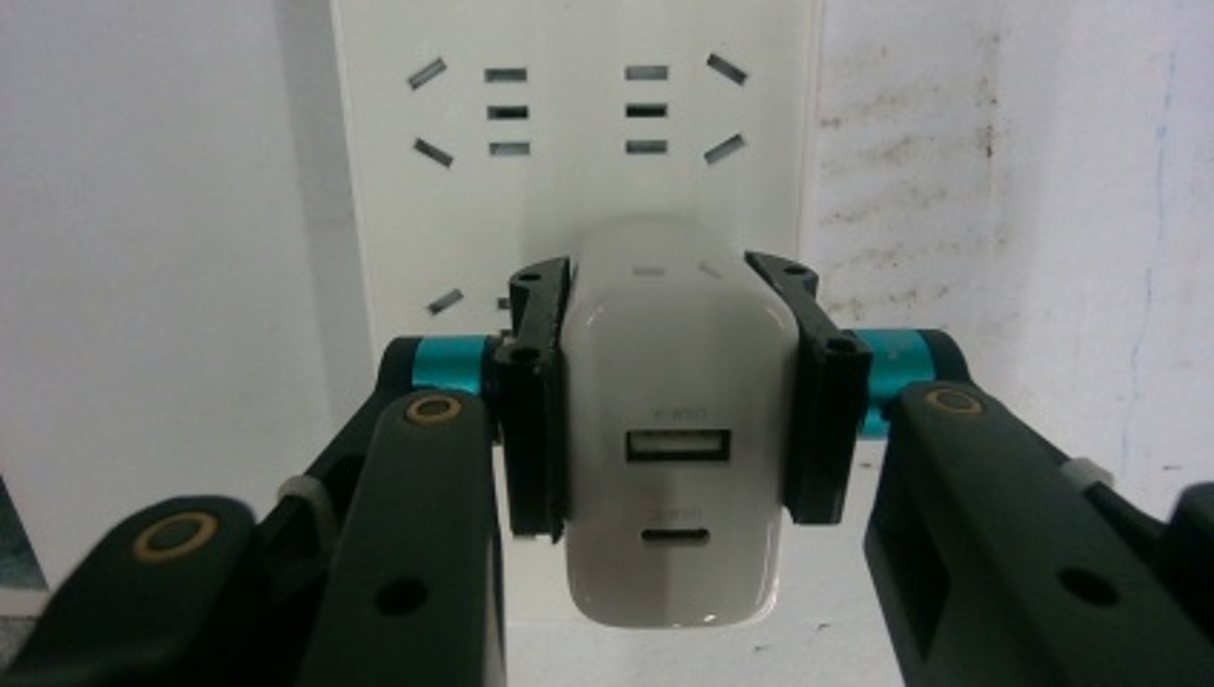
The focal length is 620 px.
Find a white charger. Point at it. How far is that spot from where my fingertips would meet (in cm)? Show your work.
Where the fingertips would meet: at (655, 379), depth ≈ 11.2 cm
White charger: at (680, 327), depth ≈ 8.4 cm
Forward = object depth - fingertip depth = 8.4 - 11.2 = -2.8 cm
Right of the fingertips ≈ 0.1 cm
Down from the fingertips ≈ -0.9 cm
Distance = √(forward² + right² + down²) = √((-2.8)² + 0.1² + (-0.9)²) = 2.9 cm
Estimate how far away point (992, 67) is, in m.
0.135
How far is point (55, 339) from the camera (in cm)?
15.8
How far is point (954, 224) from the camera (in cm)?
14.4
